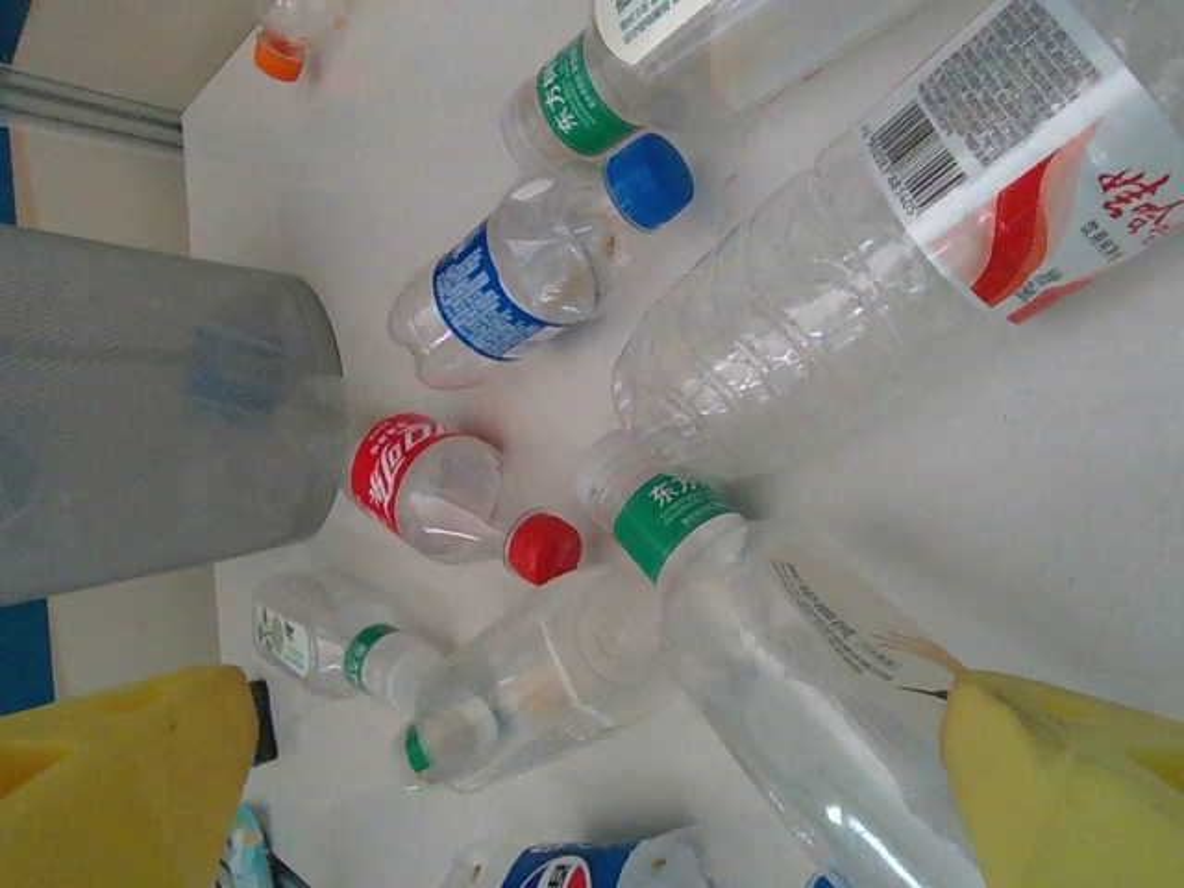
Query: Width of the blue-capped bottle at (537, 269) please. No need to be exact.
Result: Approx. 6 centimetres
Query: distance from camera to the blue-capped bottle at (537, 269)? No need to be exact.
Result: Approx. 28 centimetres
